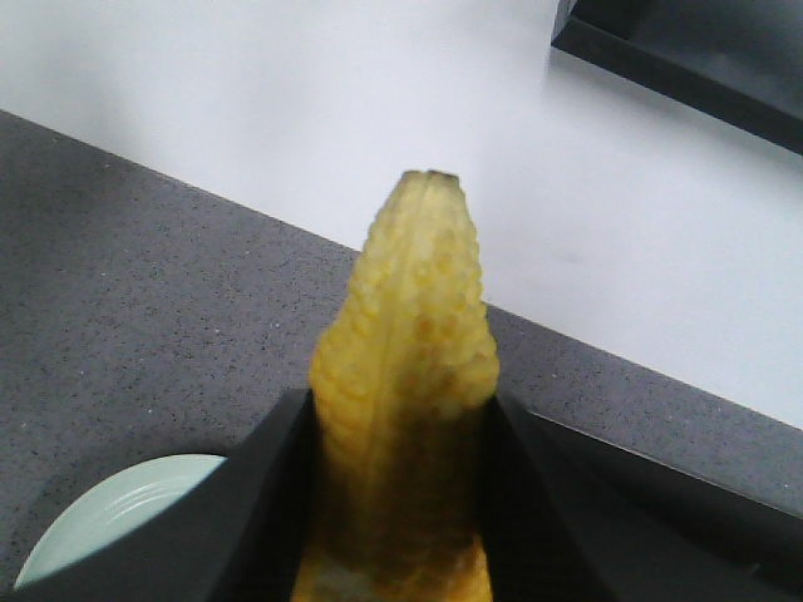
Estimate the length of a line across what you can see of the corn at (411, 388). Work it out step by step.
Real span ~ 3.2 cm
Edges: (312, 385), (494, 391)
Apparent span = sqrt((494 - 312)**2 + (391 - 385)**2) = 182 px
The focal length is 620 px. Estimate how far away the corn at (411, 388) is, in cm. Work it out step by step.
Distance from the camera = focal length * real span / apparent span = 620 * 3.2 / 182 = 10.9 cm
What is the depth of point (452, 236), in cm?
10.3
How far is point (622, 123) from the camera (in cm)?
43.2
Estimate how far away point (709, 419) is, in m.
0.61
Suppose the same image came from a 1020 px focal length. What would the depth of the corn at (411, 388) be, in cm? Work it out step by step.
Distance from the camera = focal length * real span / apparent span = 1020 * 3.2 / 182 = 17.9 cm
